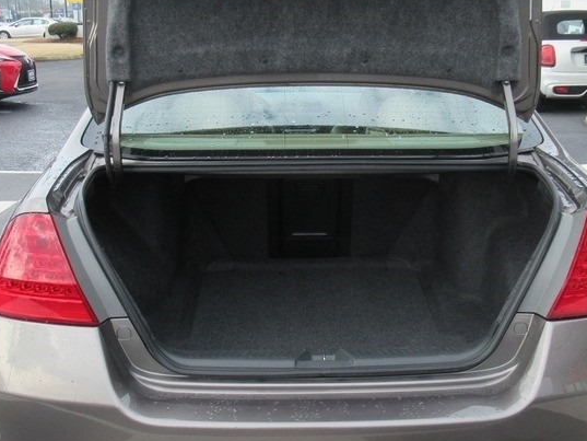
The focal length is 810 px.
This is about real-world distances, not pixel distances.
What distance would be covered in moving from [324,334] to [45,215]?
1.22 metres

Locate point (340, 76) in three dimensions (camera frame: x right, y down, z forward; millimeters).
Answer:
(161, -493, 2764)

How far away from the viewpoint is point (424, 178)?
354 centimetres

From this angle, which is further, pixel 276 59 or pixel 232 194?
pixel 232 194

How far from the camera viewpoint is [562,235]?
2.07 metres

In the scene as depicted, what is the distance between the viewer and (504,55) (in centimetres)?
259

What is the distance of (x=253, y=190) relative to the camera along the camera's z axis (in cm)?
358

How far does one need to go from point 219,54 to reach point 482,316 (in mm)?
1255

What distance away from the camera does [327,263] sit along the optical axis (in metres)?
3.65

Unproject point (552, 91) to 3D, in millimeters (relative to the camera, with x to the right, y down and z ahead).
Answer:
(3750, -1868, 11631)

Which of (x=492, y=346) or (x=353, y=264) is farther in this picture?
(x=353, y=264)

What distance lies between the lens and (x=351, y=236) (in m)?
3.69

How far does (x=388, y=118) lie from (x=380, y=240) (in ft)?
3.61

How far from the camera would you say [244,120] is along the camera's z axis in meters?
2.65

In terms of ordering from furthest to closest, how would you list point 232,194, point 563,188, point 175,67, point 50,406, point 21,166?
point 21,166
point 232,194
point 175,67
point 563,188
point 50,406

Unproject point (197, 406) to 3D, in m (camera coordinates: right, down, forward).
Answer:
(-0.22, 0.43, 1.89)

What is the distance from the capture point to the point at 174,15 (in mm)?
2611

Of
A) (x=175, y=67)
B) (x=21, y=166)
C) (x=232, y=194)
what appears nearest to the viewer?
(x=175, y=67)

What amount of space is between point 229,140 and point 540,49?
1025mm

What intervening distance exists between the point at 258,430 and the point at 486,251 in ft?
4.48

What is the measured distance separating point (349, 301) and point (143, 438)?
5.17 feet

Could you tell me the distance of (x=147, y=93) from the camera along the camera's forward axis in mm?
2651
